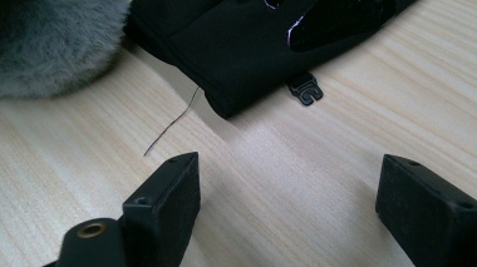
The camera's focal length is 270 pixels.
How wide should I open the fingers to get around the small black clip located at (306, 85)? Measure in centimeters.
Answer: 1.3
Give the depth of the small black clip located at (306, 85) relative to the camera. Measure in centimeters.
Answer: 12.9
